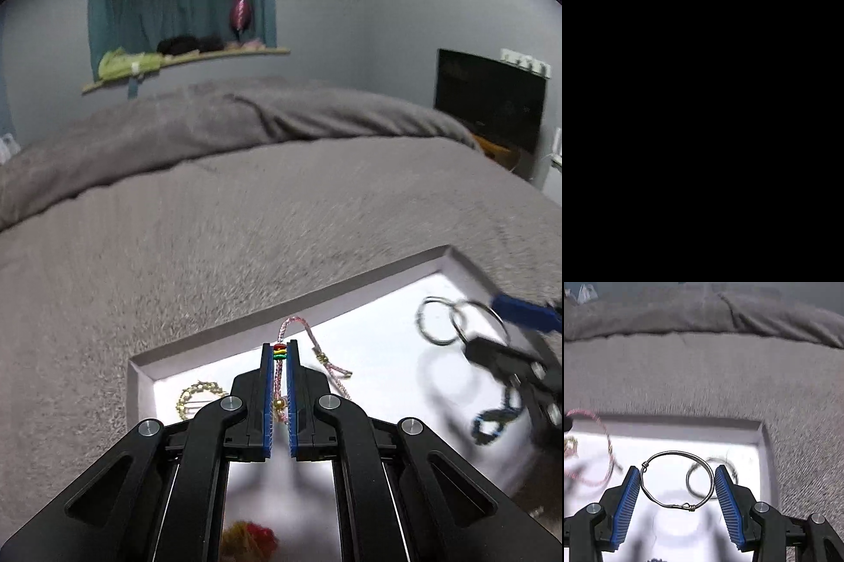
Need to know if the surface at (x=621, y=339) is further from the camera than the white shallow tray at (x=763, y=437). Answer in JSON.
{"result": true}
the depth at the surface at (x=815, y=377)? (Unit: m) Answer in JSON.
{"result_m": 0.344}
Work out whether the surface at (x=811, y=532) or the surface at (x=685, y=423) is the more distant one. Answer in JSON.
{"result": "surface at (x=685, y=423)"}
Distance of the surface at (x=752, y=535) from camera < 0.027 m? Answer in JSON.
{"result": false}
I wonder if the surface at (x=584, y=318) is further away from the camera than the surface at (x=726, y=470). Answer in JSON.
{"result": true}
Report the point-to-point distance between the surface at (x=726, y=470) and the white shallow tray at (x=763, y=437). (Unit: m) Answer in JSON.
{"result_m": 0.083}
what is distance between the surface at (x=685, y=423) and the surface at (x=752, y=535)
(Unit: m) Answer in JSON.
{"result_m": 0.151}
